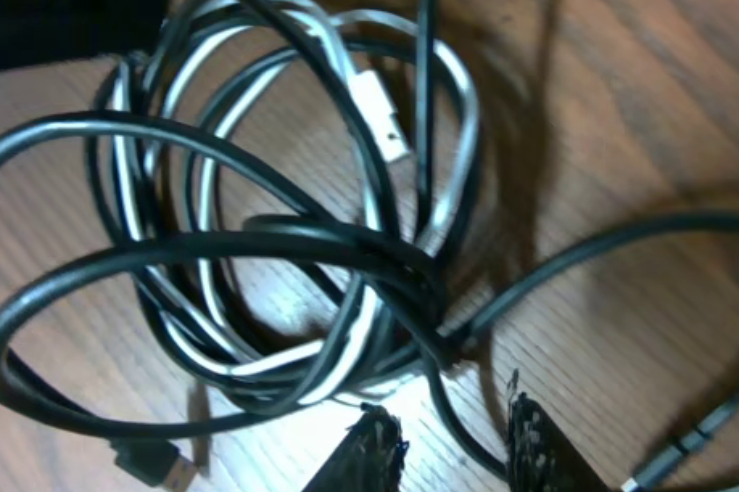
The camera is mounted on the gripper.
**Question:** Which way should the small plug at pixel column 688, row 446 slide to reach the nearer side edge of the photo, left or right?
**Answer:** right

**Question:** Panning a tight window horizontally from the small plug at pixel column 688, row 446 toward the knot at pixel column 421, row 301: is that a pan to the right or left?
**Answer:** left

